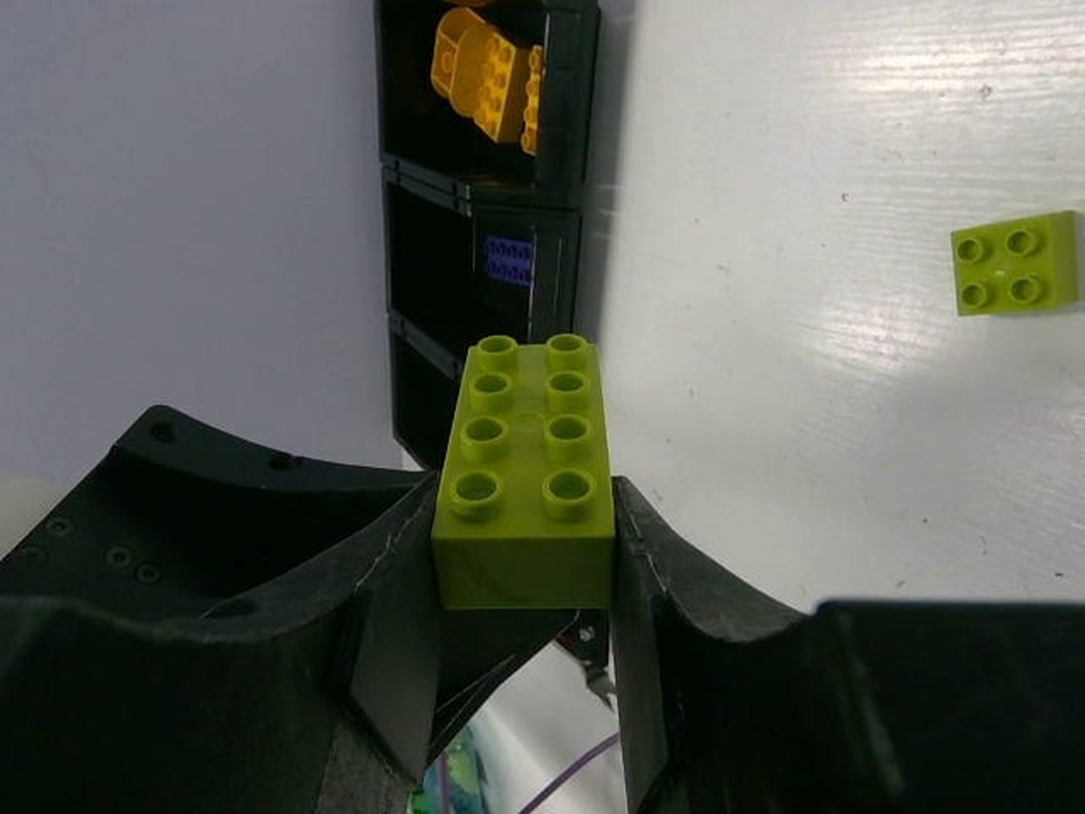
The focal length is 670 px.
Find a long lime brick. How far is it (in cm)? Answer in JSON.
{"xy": [523, 445], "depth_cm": 13.8}
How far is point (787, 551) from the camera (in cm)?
36.2
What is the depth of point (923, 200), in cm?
26.3
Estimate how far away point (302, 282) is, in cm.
69.8
